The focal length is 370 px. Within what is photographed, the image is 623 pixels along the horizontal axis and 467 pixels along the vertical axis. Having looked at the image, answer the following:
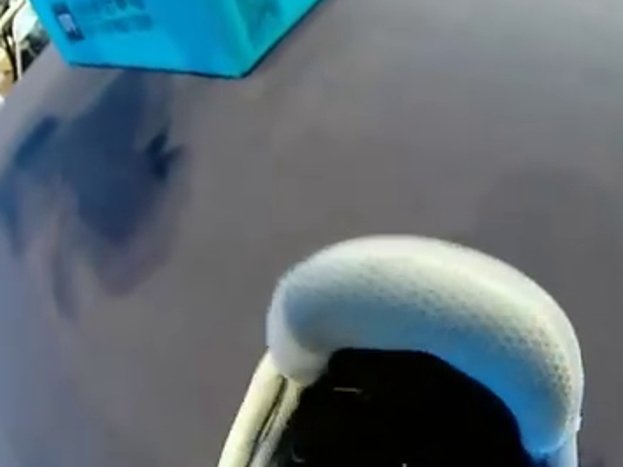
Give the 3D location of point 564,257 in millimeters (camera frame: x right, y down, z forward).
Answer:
(115, 12, 142)

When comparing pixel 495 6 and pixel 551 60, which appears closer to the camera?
pixel 551 60

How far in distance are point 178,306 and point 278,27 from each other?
0.699ft

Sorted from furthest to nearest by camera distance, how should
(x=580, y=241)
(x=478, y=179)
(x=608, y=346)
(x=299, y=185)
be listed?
(x=299, y=185) → (x=478, y=179) → (x=580, y=241) → (x=608, y=346)

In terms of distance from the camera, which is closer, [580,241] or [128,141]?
[580,241]

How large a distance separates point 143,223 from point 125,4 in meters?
0.181

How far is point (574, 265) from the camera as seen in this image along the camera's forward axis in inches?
5.44

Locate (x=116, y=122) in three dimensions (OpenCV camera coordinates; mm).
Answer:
(-175, -90, 279)

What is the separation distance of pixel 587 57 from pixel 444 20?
0.379ft

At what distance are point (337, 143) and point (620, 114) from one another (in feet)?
0.603

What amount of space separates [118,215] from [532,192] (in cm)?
25.1

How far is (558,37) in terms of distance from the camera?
207 millimetres

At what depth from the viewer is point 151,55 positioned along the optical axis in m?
0.280

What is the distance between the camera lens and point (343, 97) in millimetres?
220

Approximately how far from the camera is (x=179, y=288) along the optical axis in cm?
18.8

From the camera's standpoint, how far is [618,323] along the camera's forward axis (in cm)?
12.0

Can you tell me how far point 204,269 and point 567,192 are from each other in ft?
0.635

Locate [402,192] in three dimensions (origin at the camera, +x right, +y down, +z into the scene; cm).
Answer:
(4.5, -2.1, 18.0)

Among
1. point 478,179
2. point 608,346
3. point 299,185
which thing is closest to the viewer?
point 608,346

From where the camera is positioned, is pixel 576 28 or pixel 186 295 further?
pixel 576 28

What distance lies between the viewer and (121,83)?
31.0 cm

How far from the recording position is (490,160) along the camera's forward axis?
174mm

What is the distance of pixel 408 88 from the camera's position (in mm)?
212
